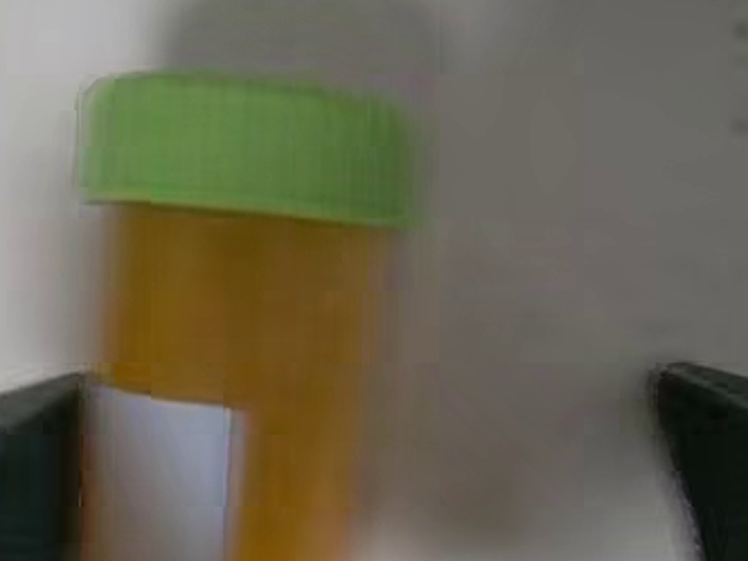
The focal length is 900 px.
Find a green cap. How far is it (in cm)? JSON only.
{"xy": [172, 140], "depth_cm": 7.9}
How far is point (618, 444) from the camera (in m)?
0.10
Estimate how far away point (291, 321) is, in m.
0.08
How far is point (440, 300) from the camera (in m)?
0.10
